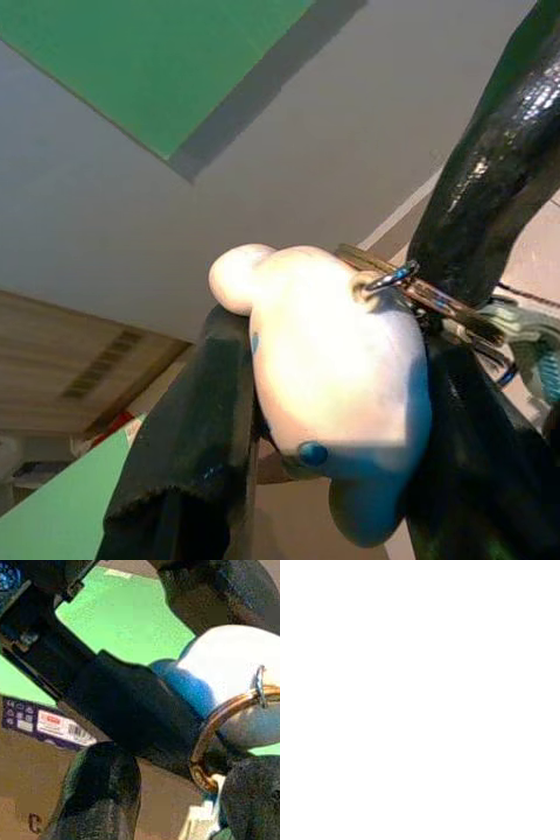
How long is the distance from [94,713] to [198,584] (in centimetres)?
5.0

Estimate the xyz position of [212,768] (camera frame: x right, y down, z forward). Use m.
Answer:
(0.016, 0.015, 0.104)

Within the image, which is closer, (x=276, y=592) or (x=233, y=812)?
(x=233, y=812)

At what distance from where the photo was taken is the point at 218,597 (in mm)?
130

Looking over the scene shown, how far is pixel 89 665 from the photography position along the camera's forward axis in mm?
107

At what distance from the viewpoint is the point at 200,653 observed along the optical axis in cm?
10.6

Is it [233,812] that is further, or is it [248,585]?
[248,585]

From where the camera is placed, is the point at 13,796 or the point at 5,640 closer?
the point at 5,640

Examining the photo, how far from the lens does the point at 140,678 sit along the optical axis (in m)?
0.11

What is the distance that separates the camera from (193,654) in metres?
0.11

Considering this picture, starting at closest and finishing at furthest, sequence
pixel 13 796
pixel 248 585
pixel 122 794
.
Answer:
pixel 122 794, pixel 248 585, pixel 13 796

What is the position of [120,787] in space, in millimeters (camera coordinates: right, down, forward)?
(-4, 17, 92)

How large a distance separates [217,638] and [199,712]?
0.02 meters

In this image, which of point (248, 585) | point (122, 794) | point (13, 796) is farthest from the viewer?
point (13, 796)

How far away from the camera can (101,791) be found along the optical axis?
87mm

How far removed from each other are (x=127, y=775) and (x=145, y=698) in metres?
0.02

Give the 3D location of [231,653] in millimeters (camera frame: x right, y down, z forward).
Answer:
(20, -10, 105)

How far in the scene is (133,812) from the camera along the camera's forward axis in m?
0.10

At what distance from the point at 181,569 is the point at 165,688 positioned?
0.149 ft

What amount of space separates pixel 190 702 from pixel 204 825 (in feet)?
0.09

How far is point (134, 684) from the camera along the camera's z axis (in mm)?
106

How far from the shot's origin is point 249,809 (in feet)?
0.29

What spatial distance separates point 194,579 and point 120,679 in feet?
0.14
